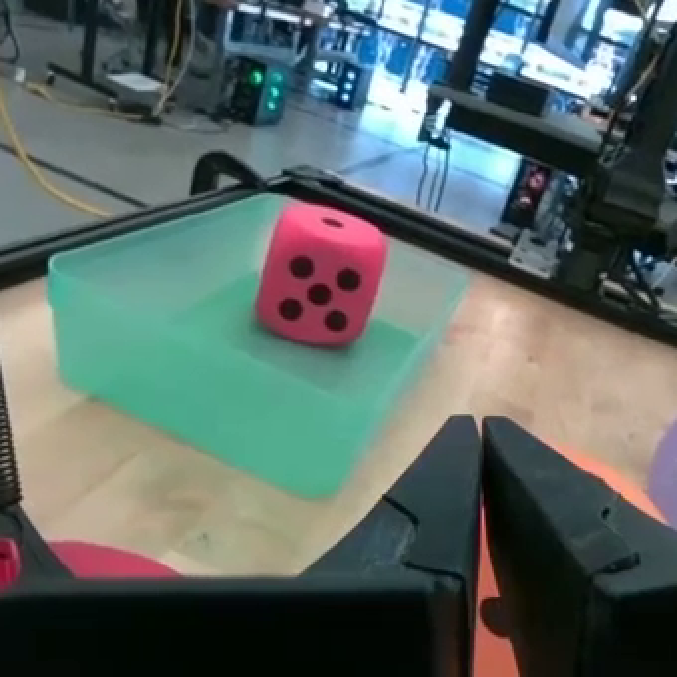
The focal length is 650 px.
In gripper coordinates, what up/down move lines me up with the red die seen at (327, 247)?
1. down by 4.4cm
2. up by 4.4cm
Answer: 1
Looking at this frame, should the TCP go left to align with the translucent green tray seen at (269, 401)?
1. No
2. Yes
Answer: 2
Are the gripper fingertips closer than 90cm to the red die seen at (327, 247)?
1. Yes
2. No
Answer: 1
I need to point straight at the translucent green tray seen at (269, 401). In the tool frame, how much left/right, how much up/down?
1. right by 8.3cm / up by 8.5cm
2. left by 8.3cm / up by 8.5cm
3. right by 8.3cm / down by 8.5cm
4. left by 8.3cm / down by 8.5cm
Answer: 4
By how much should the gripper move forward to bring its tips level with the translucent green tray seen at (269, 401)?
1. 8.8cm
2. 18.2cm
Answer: 2
